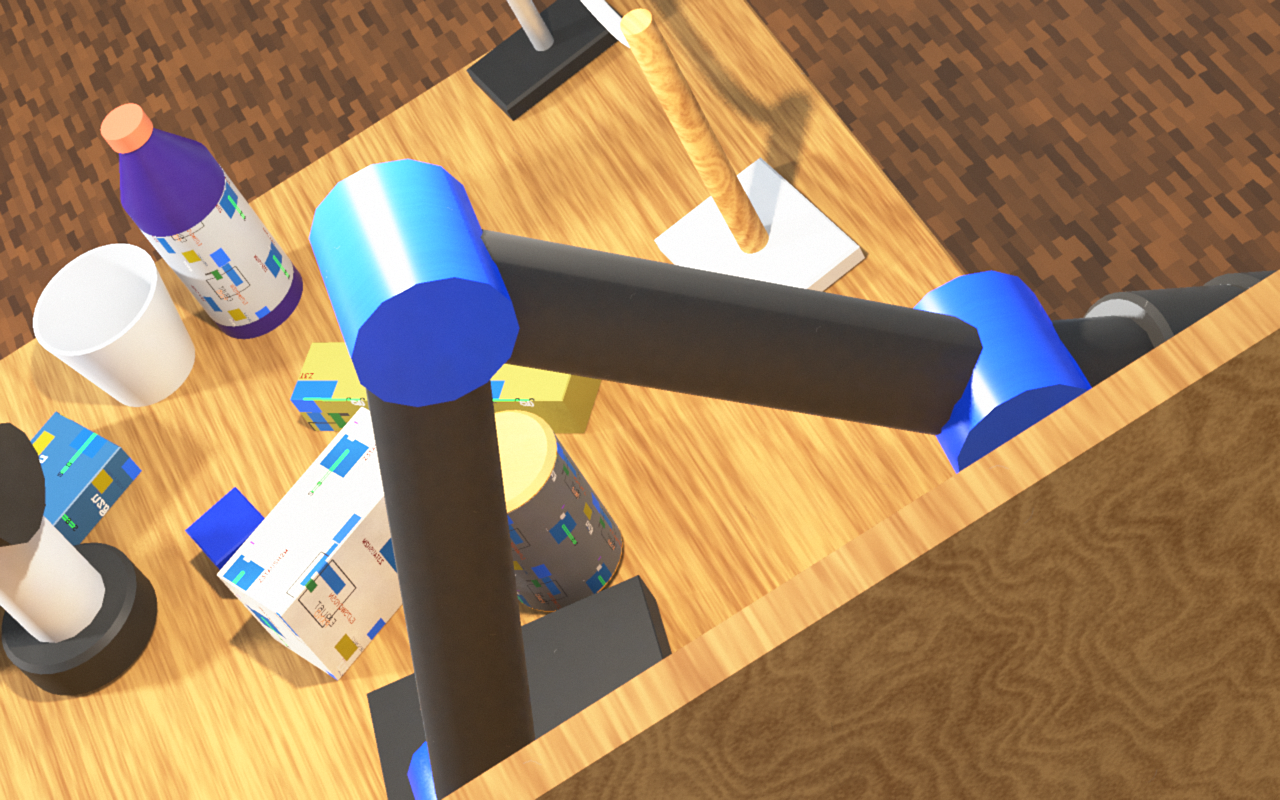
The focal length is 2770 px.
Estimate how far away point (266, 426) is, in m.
1.817
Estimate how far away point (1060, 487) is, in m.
0.894
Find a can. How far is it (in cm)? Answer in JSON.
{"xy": [552, 517], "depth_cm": 157.3}
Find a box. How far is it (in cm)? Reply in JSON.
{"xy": [324, 557], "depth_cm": 162.5}
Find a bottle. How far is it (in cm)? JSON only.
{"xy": [202, 226], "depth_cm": 178.8}
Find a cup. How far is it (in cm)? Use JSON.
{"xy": [103, 311], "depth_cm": 188.6}
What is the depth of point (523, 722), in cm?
128.5
